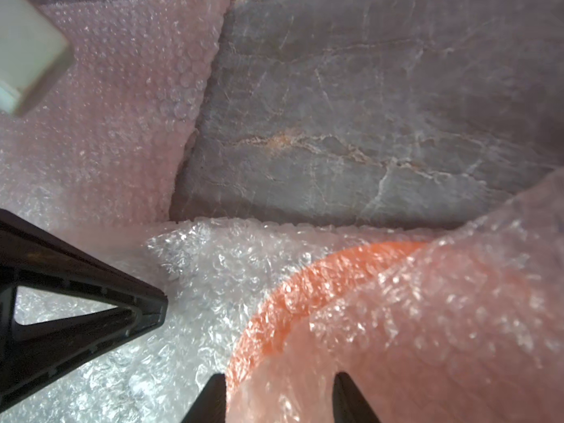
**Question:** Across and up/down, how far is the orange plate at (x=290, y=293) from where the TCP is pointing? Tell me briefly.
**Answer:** Adjust 0.6cm to the right and 1.3cm up.

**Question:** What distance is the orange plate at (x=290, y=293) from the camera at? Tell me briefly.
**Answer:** Its depth is about 12.1cm.

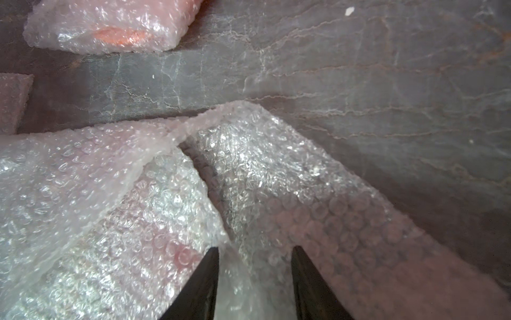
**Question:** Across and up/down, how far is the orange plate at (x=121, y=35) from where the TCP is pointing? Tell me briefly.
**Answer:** Adjust 11.1cm to the left and 10.6cm up.

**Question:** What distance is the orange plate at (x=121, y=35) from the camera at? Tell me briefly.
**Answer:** Its depth is about 14.9cm.

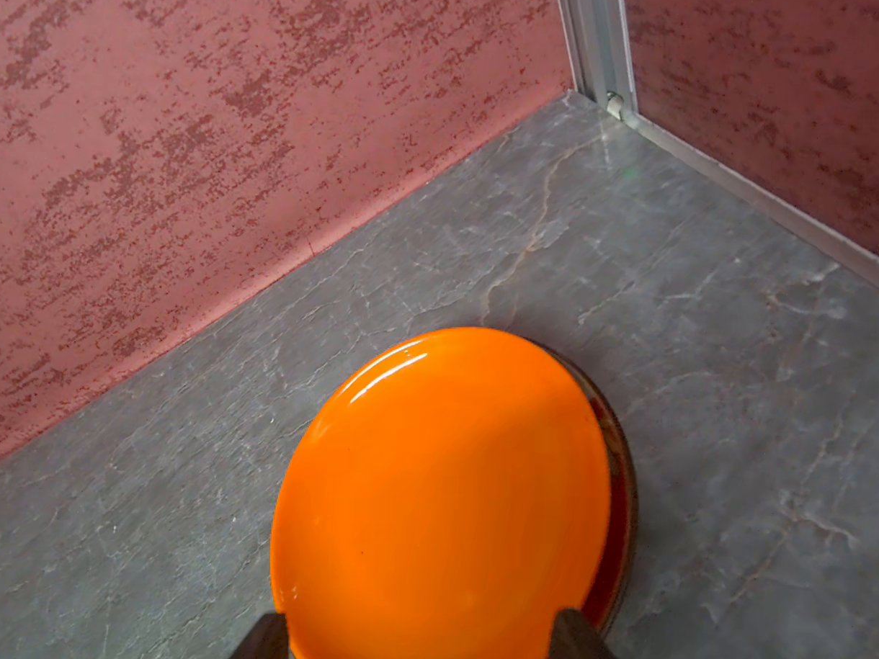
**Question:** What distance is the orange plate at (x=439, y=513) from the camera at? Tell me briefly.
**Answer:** Its depth is about 21.2cm.

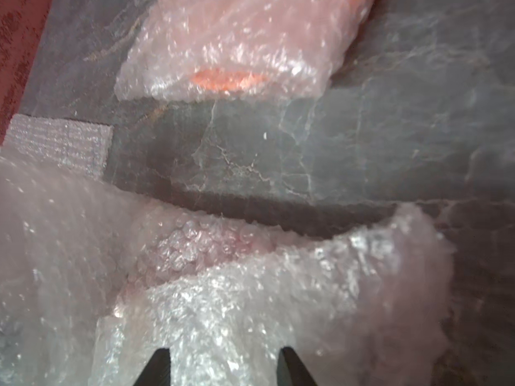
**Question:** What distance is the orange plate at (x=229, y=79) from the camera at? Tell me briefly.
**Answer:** Its depth is about 15.1cm.

